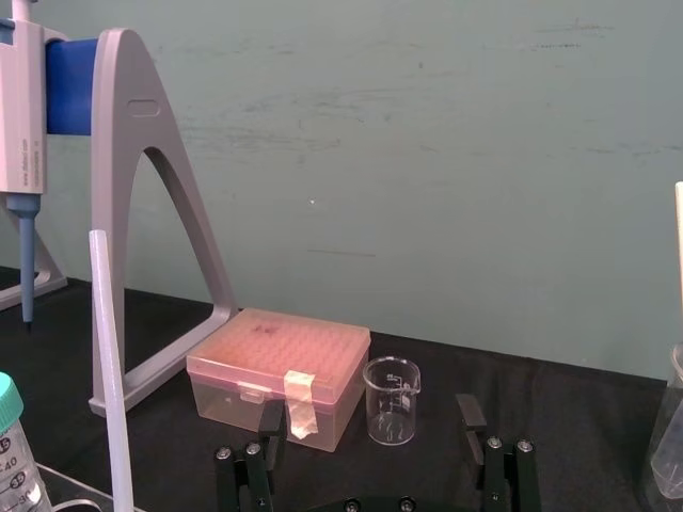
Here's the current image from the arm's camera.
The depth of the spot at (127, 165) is 11.8 inches.
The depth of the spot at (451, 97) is 22.9 inches.
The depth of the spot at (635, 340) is 24.3 inches.
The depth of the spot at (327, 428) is 10.9 inches.
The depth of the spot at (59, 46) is 12.1 inches.
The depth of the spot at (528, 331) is 26.3 inches.
